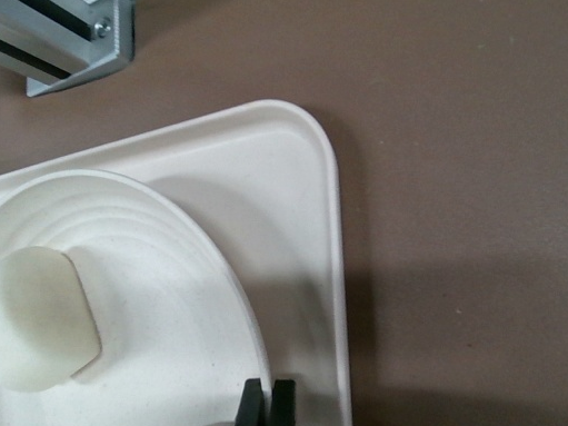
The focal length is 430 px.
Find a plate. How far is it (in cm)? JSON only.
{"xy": [173, 310], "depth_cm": 19.3}
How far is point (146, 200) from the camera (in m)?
0.188
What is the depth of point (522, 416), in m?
0.135
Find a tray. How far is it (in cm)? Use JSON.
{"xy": [300, 211], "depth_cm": 17.4}
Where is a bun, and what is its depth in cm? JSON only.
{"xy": [29, 317], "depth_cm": 18.8}
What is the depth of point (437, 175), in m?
0.155
